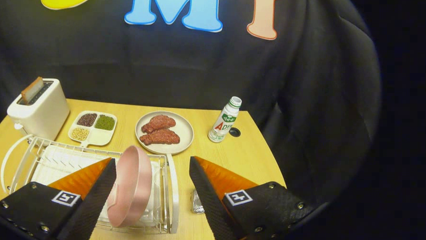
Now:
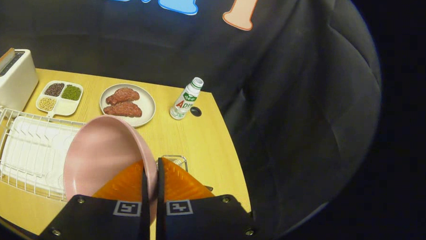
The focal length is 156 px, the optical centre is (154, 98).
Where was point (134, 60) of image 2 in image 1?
[166, 85]
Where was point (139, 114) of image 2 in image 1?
[177, 140]
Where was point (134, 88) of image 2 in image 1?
[169, 115]
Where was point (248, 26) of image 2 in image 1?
[273, 35]
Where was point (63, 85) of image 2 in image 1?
[95, 115]
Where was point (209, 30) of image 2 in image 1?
[237, 45]
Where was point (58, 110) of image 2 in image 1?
[92, 140]
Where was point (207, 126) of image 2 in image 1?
[248, 145]
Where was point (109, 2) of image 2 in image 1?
[133, 26]
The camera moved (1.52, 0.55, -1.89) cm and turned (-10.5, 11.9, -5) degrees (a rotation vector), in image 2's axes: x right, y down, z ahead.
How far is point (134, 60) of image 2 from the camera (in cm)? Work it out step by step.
Match in image 1: (166, 85)
Lens distortion: too large to triangulate
Estimated depth ≈ 61.1 cm
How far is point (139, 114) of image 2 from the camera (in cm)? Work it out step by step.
Match in image 1: (177, 140)
Lens distortion: too large to triangulate
Estimated depth ≈ 51.8 cm
